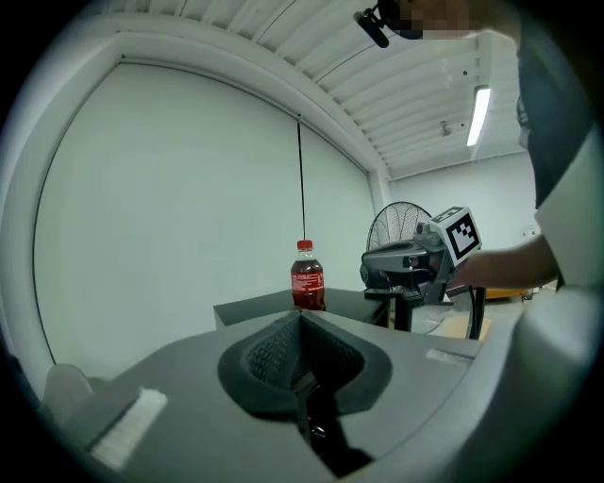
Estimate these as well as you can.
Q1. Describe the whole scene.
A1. A wide-angle view shows a bottle of dark drink with a red cap standing on a dark surface in front of a pale wall. To the right, someone is holding a dark device with a black-and-white marker on it, and a fan stands behind it. The room has a white ribbed ceiling with a long light.

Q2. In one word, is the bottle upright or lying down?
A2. Upright

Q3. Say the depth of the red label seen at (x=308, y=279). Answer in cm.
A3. 23.7 cm

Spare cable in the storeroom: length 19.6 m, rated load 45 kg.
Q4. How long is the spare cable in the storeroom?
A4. 19.6 m

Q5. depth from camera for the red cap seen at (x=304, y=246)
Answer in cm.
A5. 26.1 cm

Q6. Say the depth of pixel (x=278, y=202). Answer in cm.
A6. 99.0 cm

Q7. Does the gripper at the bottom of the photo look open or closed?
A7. It looks closed.

